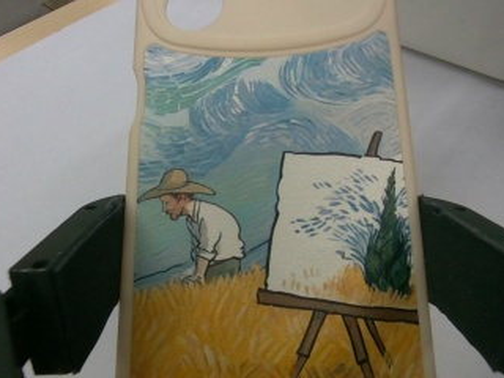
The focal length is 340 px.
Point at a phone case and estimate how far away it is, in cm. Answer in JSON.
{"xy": [274, 290], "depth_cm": 7.7}
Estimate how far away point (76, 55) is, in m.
0.329
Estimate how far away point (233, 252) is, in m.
0.080
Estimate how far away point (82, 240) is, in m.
0.070
